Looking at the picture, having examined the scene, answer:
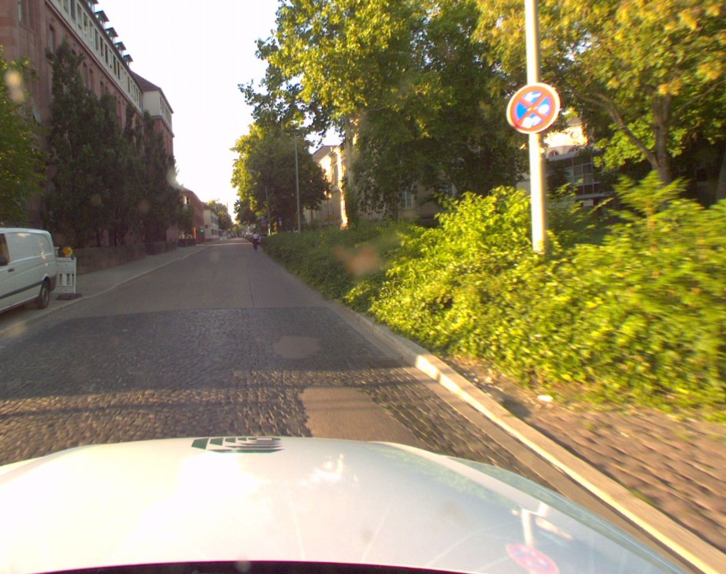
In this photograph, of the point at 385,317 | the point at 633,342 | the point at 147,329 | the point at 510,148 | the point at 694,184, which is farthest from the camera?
the point at 694,184

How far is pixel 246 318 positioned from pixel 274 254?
69.6 feet

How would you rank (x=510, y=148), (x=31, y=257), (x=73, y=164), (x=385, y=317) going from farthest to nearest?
(x=73, y=164), (x=510, y=148), (x=31, y=257), (x=385, y=317)

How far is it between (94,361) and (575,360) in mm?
5608

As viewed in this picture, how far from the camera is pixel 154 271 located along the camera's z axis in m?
26.1

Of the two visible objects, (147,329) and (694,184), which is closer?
(147,329)

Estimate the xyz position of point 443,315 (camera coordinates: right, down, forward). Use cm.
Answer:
(93, 34, 758)

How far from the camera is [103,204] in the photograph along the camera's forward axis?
2420 cm

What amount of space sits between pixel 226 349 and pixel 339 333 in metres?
2.16

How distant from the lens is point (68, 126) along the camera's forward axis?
23680mm

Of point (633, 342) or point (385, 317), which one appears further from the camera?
point (385, 317)

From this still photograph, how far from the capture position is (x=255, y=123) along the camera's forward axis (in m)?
24.2

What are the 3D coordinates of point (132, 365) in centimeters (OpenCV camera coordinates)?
(-303, 104, 675)

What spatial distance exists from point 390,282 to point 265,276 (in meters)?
11.0

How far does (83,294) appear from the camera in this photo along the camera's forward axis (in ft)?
52.1

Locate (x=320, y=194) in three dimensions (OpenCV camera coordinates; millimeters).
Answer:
(-3699, -7395, 44061)

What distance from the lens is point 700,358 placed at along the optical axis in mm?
5293

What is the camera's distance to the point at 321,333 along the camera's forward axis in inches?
359

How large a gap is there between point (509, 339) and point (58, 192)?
23.4 metres

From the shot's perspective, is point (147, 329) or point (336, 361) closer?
point (336, 361)

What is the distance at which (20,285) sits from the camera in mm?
9742

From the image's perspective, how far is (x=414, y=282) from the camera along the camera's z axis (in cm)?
997

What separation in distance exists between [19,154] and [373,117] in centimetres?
1621
